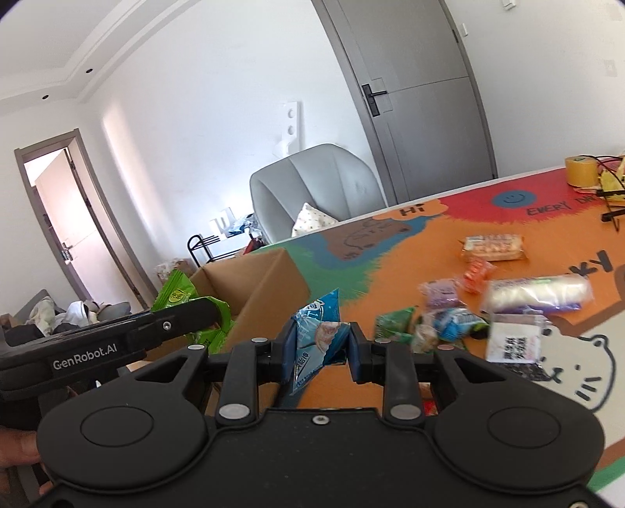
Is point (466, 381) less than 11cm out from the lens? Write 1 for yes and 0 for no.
1
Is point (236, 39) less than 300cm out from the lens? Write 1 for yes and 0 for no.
1
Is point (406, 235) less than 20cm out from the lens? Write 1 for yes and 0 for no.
0
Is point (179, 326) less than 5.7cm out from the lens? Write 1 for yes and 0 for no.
0
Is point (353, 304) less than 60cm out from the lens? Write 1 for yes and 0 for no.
1
